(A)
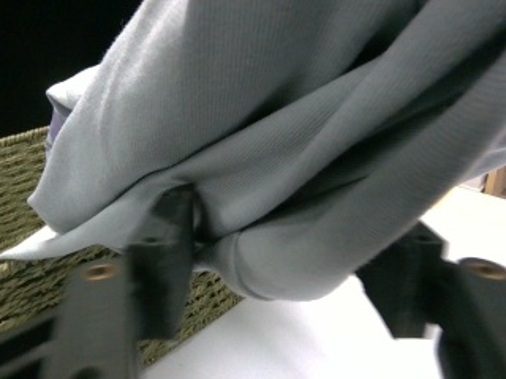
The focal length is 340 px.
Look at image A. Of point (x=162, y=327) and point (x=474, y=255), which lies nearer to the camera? point (x=162, y=327)
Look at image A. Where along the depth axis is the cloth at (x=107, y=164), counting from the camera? around 0.093m
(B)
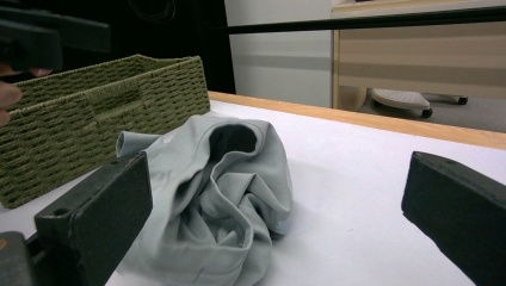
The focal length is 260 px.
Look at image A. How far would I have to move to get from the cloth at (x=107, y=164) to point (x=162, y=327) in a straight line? around 0.045m
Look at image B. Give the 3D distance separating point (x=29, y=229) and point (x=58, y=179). around 0.088m
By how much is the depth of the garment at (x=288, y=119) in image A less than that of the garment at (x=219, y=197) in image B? 0.117m
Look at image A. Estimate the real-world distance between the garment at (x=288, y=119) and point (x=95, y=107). around 0.052m
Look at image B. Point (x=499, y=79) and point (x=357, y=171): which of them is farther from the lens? point (x=499, y=79)
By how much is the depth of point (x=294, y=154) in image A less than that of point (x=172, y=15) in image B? 1.410m
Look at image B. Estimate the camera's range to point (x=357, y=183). around 0.305m
